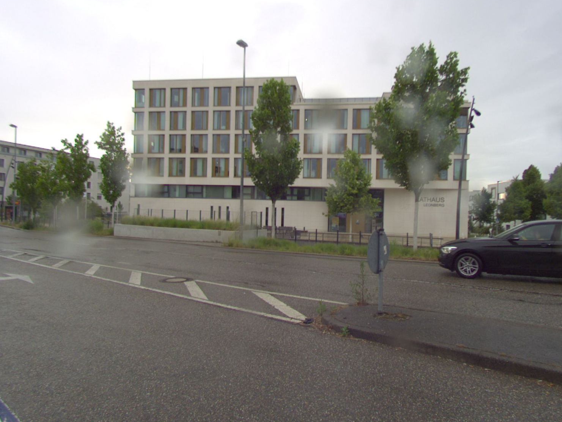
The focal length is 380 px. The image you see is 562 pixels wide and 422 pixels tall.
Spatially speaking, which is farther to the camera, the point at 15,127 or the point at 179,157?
the point at 179,157

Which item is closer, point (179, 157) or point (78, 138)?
point (78, 138)

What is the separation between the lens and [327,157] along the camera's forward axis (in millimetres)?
50984

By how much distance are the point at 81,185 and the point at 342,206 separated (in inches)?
796

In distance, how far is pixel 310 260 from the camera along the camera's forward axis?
520 inches

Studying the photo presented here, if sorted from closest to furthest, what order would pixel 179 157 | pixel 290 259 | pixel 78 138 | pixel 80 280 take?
pixel 80 280 → pixel 290 259 → pixel 78 138 → pixel 179 157

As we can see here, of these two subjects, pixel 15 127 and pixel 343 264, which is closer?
pixel 343 264

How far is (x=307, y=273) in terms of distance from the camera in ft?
33.1

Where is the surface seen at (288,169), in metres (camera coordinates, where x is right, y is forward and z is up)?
(0.37, 18.52, 1.98)

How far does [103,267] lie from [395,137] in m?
10.9

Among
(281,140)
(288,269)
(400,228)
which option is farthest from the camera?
(400,228)

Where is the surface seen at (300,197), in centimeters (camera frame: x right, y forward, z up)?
(272, 5326, 183)

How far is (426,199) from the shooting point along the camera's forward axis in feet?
164

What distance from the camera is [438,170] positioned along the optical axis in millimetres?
14562

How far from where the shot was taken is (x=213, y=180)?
53516 millimetres

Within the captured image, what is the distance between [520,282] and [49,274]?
11.3 m

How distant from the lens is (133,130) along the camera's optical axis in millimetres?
55705

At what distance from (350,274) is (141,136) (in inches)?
2058

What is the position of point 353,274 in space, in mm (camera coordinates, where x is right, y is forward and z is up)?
(1881, 9834, -1613)

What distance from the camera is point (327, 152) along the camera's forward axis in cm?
5115

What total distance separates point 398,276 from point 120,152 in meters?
22.8

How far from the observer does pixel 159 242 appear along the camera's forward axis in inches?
854

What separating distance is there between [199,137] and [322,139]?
58.0 feet
